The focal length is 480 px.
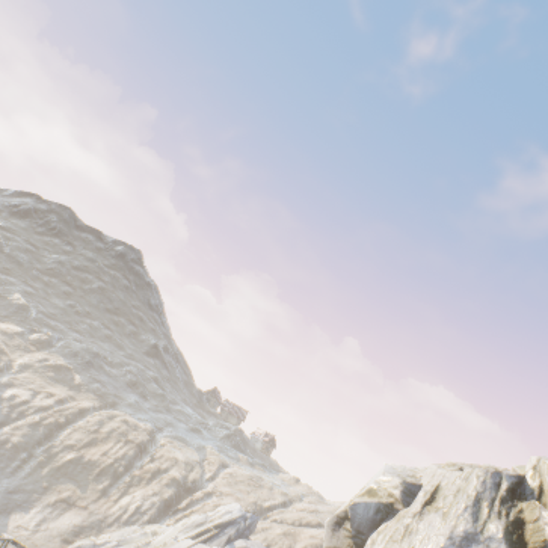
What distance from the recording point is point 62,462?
52.9 m

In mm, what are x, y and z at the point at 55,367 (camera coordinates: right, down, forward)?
(-31509, 13555, 71753)

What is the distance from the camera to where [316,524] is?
202 ft

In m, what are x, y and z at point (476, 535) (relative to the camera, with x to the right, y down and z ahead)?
(10.58, 13.57, 24.85)

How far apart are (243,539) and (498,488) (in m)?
23.6

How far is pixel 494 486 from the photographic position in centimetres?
2690

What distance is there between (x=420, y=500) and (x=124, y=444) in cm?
4211

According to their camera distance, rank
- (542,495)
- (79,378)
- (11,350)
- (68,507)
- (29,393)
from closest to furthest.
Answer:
(542,495) → (68,507) → (29,393) → (11,350) → (79,378)

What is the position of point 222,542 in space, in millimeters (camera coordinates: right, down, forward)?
(-4175, 22520, 41053)

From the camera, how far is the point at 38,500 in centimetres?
4723

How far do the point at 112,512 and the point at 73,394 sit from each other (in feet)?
75.4

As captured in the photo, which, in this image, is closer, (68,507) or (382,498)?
(382,498)

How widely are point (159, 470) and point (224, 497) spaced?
862 centimetres

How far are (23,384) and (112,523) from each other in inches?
934

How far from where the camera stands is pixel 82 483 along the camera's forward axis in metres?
51.9

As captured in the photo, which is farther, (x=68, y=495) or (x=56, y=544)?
(x=68, y=495)

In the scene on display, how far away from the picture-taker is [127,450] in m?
60.3

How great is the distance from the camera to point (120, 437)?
6232 centimetres

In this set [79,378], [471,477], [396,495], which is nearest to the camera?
[471,477]

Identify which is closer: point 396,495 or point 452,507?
point 452,507

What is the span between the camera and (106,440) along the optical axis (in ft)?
198

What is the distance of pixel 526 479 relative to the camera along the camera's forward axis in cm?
2811

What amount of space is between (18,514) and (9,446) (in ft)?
26.9
